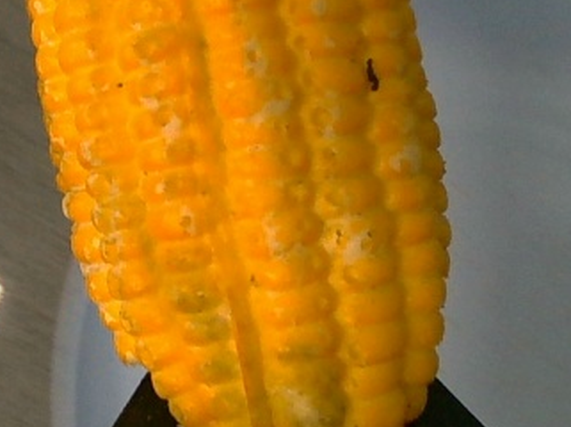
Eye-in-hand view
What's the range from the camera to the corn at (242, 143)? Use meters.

The depth is 0.073 meters.

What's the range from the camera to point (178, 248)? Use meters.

The depth is 0.074 meters.

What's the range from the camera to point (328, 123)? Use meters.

The depth is 0.075 meters.

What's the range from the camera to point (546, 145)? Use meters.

The depth is 0.214 meters.

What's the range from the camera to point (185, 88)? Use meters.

The depth is 0.072 meters.

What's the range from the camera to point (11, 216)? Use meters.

The depth is 0.282 meters.

